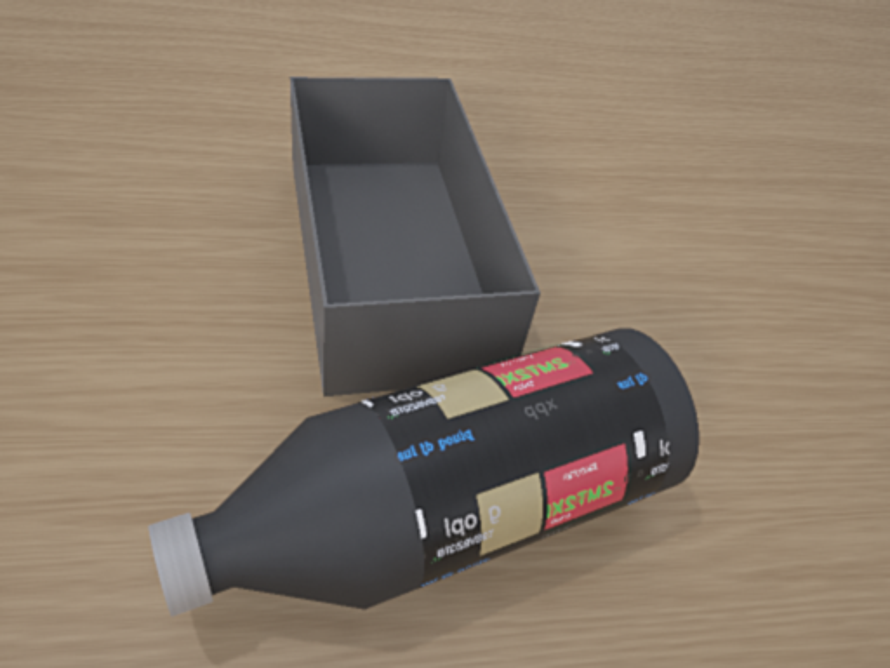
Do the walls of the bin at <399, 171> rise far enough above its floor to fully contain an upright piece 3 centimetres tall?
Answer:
yes
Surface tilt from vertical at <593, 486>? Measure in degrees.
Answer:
25
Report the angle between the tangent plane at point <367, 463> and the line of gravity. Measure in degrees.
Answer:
82
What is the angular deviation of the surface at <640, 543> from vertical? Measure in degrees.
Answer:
90
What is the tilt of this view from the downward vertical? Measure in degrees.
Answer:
43
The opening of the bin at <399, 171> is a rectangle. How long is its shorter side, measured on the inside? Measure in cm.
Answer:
9
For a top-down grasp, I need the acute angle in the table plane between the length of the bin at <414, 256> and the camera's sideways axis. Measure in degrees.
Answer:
78
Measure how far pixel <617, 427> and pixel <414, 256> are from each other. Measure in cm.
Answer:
18
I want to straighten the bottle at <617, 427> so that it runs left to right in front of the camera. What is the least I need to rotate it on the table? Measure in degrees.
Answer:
25
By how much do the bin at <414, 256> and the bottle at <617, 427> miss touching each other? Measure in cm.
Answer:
2
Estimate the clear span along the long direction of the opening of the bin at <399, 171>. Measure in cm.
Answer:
17
